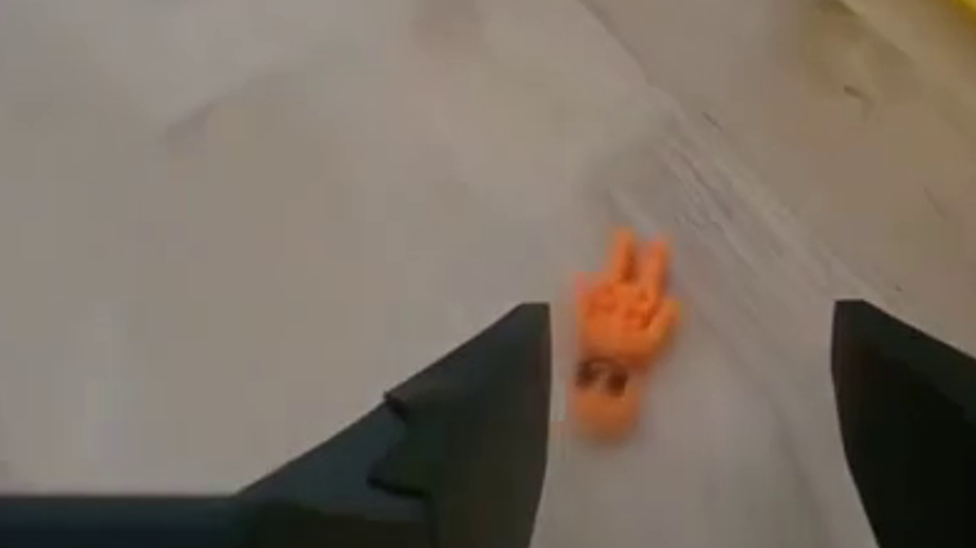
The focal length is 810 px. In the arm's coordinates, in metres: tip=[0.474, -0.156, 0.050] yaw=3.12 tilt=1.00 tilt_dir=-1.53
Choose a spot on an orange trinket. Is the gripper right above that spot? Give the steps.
Orange trinket: at (618, 325)
Going straight down, the gripper lands at: (690, 426)
Gap right in the picture ≈ -0.011 m
Gap up in the picture ≈ 0.014 m
Picture right, in the arm's axes = (cos(yaw), sin(yaw)) = (cos(3.12), sin(3.12)) = (-1.000, 0.022)
Picture up, in the arm's axes = (-sin(yaw), cos(yaw)) = (-0.022, -1.000)
Move = gap right × picture right + gap up × picture up = -0.011 × (-1.000, 0.022) + 0.014 × (-0.022, -1.000) = (0.011, -0.014) m
Goal = tip + move = (0.474, -0.156) + (0.011, -0.014) = (0.485, -0.170) m
Distance to move = √(0.011² + (-0.014)²) = 0.018 m
Lined up (within 0.02 m)? 0.018 < 0.02, so yes
